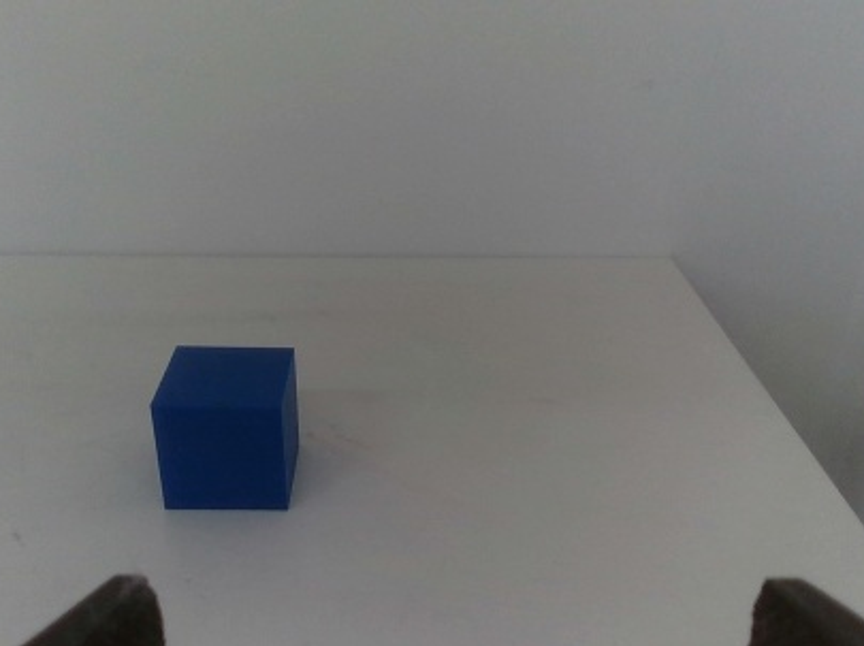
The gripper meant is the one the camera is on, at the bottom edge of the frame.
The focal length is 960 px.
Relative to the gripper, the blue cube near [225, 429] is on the left.
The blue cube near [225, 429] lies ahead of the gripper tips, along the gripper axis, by 0.255m.
